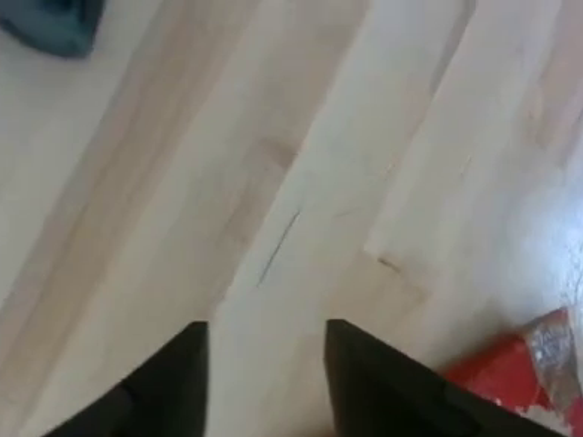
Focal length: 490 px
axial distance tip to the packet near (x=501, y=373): 90 mm
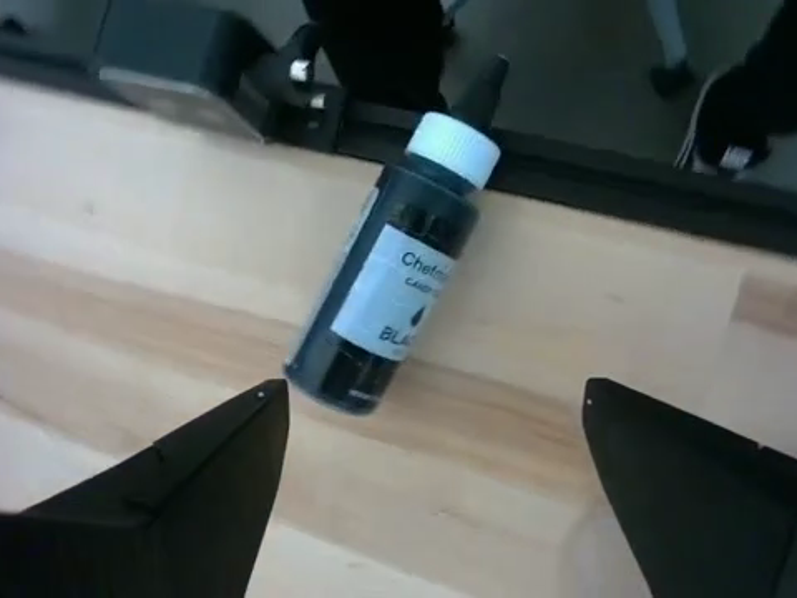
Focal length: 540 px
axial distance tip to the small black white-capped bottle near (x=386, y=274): 52 mm
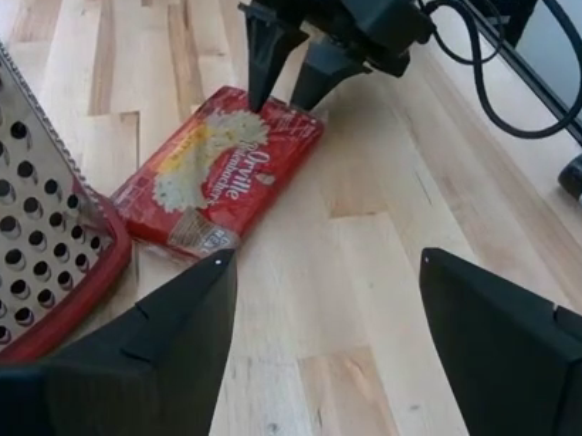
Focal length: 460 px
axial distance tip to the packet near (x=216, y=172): 210 mm
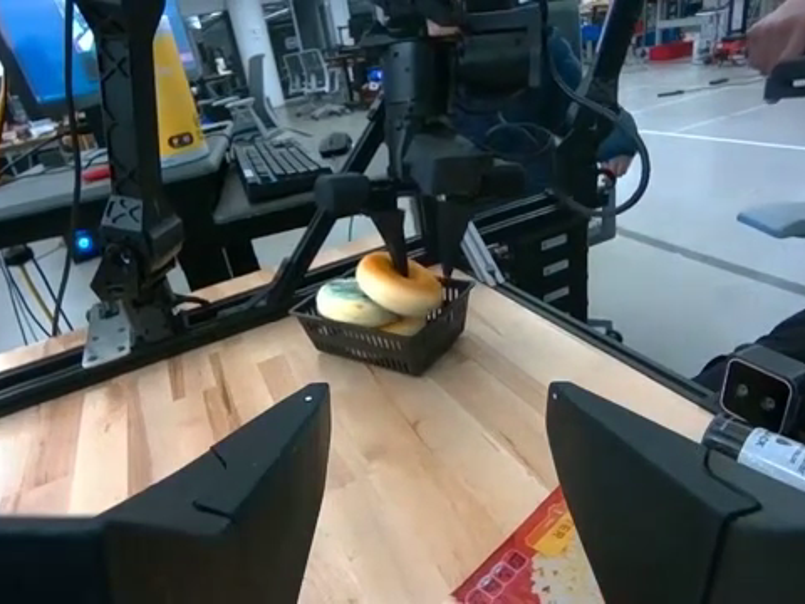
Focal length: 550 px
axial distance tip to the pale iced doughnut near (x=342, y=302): 376 mm
